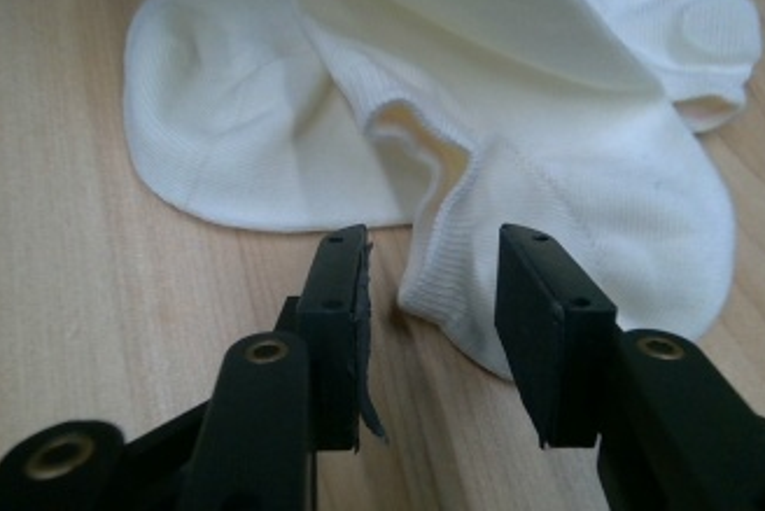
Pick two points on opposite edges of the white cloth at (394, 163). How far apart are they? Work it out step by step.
Physical size ≈ 12.6 cm
Endpoints: (136, 163), (707, 163)
Size in the image = 707 - 136 = 571 px
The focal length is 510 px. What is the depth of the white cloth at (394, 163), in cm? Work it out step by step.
Distance from the camera = focal length * physical size / size in the image = 510 * 12.6 / 571 = 11.3 cm
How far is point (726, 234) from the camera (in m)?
0.099
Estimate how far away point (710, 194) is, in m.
0.101
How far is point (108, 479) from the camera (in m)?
0.051
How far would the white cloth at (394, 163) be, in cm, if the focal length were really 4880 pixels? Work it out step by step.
Distance from the camera = focal length * physical size / size in the image = 4880 * 12.6 / 571 = 107.7 cm
